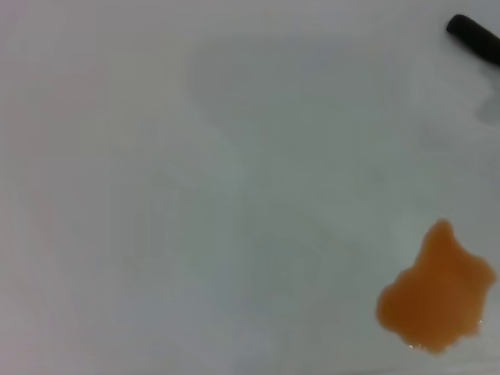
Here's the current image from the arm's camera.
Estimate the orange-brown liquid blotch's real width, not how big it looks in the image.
0.04 meters
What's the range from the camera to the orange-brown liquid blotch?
0.28 meters
